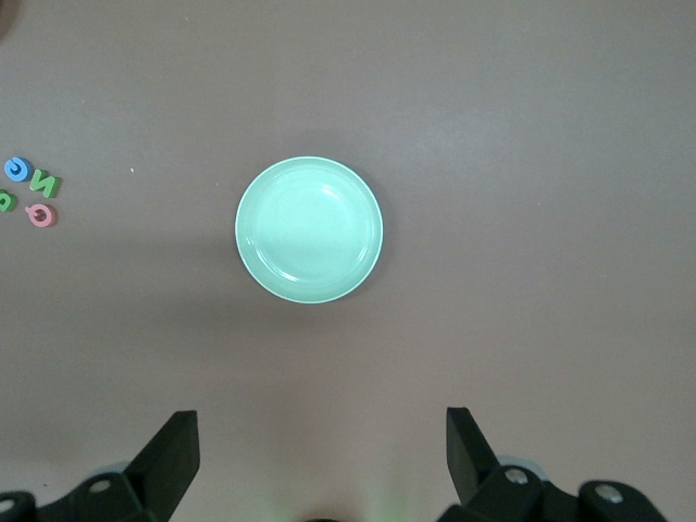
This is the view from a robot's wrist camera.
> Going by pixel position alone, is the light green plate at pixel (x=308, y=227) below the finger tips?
No.
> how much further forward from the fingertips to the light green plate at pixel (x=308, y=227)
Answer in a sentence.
The light green plate at pixel (x=308, y=227) lies ahead of the gripper tips, along the gripper axis, by 43 cm.
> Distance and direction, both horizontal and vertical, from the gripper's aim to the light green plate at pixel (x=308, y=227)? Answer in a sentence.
The lateral and vertical move bringing the gripper in line with the light green plate at pixel (x=308, y=227) is 4 cm left and 6 cm up.
